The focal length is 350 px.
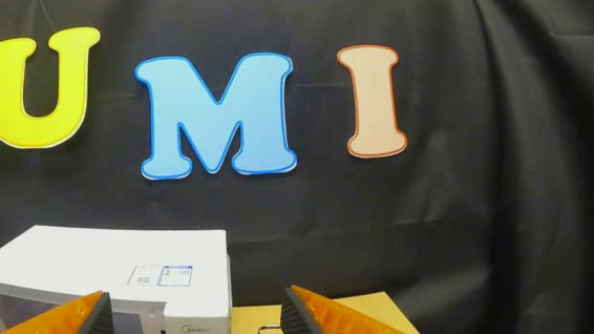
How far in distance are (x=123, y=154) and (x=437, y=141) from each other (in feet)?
2.583

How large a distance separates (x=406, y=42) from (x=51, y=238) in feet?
3.229

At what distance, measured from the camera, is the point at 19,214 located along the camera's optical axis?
56.9cm

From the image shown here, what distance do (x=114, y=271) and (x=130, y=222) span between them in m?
0.285

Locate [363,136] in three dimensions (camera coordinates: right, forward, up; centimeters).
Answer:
(16.6, 81.1, 8.2)

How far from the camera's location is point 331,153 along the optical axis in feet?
2.607

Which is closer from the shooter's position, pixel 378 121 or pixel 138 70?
pixel 138 70

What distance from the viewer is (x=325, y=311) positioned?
0.423 ft

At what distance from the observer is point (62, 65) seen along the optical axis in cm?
56.1

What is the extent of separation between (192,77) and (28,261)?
1.783 ft

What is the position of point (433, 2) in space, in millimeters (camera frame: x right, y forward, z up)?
(441, 812, 510)

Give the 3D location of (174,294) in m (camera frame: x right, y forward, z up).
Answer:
(-0.149, 0.390, -0.193)

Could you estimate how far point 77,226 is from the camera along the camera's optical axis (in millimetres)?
641

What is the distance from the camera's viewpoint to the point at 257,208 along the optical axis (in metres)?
0.761

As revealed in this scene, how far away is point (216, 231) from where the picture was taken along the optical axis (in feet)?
2.128

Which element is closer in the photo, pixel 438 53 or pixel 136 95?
pixel 136 95

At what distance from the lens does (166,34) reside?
654 millimetres

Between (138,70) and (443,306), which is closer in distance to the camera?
(138,70)

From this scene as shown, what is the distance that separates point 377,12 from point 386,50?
0.400 feet

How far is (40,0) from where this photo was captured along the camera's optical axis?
509mm

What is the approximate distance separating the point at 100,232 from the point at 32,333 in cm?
58.7
